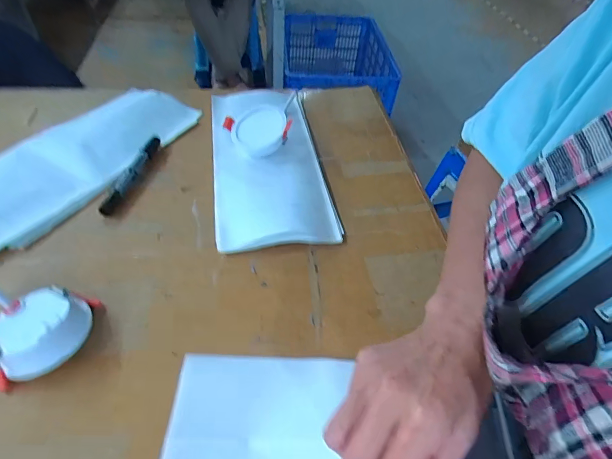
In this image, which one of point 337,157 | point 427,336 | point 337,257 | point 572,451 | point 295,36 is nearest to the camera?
point 572,451

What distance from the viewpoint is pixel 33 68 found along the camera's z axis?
1.180 meters

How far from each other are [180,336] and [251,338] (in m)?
0.059

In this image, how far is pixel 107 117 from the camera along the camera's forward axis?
514 mm

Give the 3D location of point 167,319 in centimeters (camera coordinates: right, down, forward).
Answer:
(-12.0, 7.8, 33.1)

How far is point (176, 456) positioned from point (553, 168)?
0.298m

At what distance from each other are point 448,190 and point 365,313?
899 mm

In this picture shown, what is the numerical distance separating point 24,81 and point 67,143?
3.247 feet

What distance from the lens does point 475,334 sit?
0.801ft

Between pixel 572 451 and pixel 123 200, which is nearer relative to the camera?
pixel 572 451

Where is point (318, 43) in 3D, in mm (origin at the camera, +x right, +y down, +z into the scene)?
(73, -1041, 2145)

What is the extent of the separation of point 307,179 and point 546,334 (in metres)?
0.303

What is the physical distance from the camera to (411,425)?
0.199 m

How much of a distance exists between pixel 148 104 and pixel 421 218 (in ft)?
1.273

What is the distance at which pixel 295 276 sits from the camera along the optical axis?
383mm

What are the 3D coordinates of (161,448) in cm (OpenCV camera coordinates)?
(-10.2, 15.4, 27.0)

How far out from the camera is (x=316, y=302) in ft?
1.193

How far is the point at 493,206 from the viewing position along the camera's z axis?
0.828 feet

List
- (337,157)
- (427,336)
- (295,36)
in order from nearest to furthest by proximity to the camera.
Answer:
(427,336) → (337,157) → (295,36)

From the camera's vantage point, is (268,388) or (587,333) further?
(268,388)

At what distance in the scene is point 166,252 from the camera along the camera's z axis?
0.387m

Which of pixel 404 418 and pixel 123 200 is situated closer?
pixel 404 418

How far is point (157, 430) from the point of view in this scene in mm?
278
